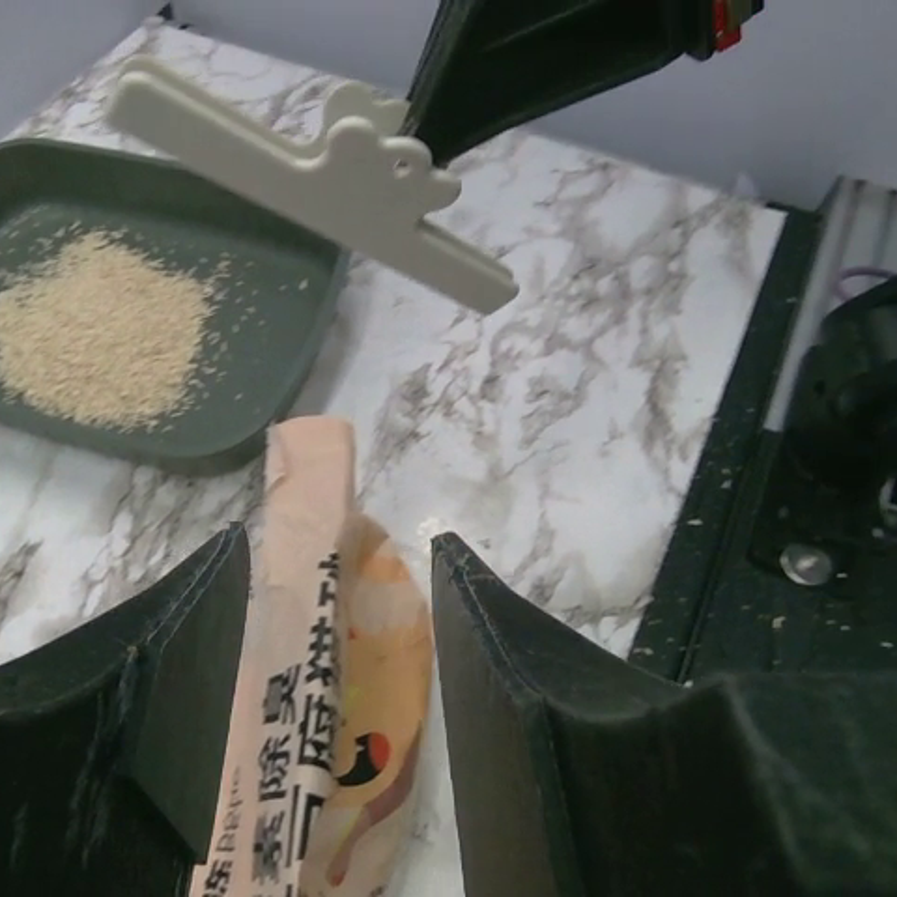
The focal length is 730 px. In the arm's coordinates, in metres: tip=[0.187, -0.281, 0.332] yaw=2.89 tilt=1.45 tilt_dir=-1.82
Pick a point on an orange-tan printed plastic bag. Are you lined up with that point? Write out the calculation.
Orange-tan printed plastic bag: pixel (329, 709)
Going straight down, the gripper lands at: (365, 758)
Gap right in the image ~ -0.011 m
Gap up in the image ~ 0.004 m
Image right, in the arm's axes = (cos(yaw), sin(yaw)) = (cos(2.89), sin(2.89)) = (-0.969, 0.249)
Image up, in the arm's axes = (-sin(yaw), cos(yaw)) = (-0.249, -0.969)
Move = gap right * image right + gap up * image up = -0.011 * (-0.969, 0.249) + 0.004 * (-0.249, -0.969) = (0.010, -0.007) m
New position = tip + move = (0.187, -0.281) + (0.010, -0.007) = (0.197, -0.288) m
Length of the move = sqrt(0.010**2 + (-0.007)**2) = 0.012 m
Lined up (within 0.02 m)? 0.012 < 0.02, so yes
